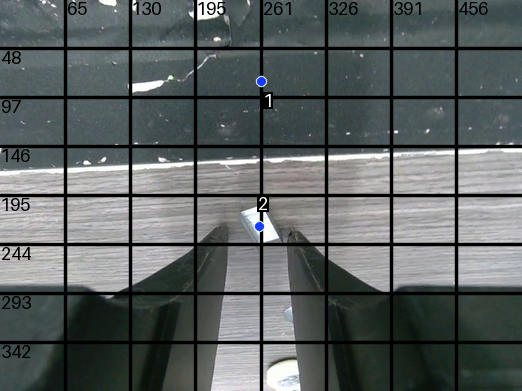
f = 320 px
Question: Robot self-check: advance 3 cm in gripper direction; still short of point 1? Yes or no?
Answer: No

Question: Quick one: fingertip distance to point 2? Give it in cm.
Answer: 0.4

